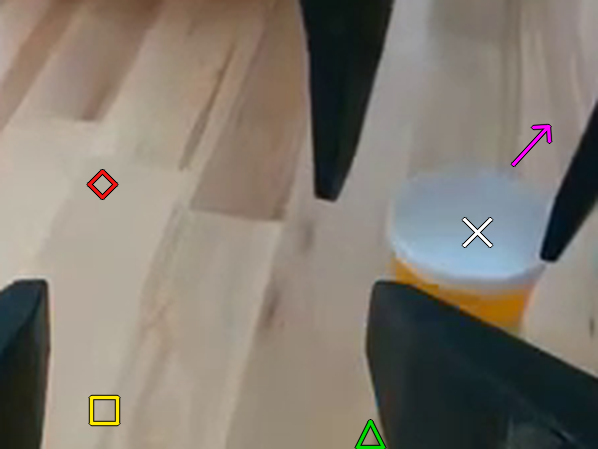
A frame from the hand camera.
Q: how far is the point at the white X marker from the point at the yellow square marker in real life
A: 12.9 centimeters
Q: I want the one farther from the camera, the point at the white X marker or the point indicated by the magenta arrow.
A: the point indicated by the magenta arrow
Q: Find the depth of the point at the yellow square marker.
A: 27.8 centimeters
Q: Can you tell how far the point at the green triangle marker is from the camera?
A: 27.8 centimeters
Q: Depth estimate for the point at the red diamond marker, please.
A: 34.9 centimeters
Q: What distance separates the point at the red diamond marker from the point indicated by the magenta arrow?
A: 18.8 centimeters
